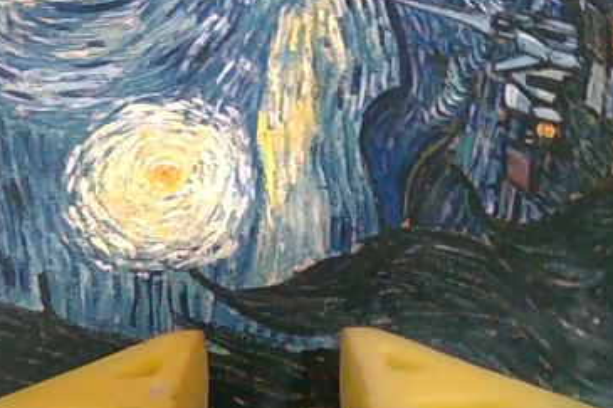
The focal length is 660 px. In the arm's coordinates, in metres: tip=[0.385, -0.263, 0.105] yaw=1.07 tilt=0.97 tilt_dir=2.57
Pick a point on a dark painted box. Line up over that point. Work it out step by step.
Dark painted box: at (157, 24)
Going straight down, the gripper lands at: (273, 368)
Error right in the picture ~ -0.021 m
Error up in the picture ~ 0.061 m
Picture right, in the arm's axes = (cos(yaw), sin(yaw)) = (cos(1.07), sin(1.07)) = (0.480, 0.877)
Picture up, in the arm's axes = (-sin(yaw), cos(yaw)) = (-0.877, 0.480)
Move = error right * picture right + error up * picture up = -0.021 * (0.480, 0.877) + 0.061 * (-0.877, 0.480) = (-0.064, 0.011) m
Target = tip + move = (0.385, -0.263) + (-0.064, 0.011) = (0.321, -0.252) m
Distance to move = sqrt((-0.064)**2 + 0.011**2) = 0.065 m
Lined up before the move (within 0.02 m)? 0.065 >= 0.02, so no
